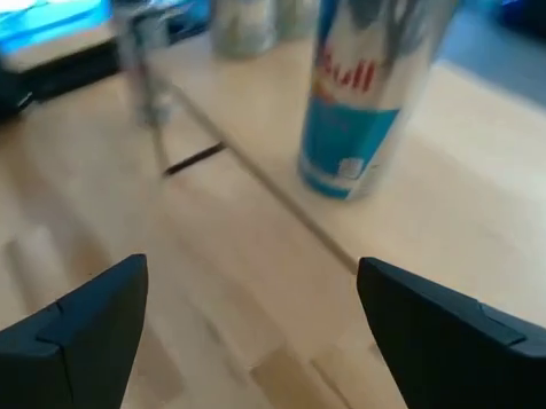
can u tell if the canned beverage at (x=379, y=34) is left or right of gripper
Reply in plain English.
Pretty sure it's right.
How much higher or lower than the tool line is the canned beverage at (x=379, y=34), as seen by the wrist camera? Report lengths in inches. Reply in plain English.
Around 2.6 in up, I think.
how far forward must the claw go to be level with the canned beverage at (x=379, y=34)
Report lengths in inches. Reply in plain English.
That'd be 2.4 in.
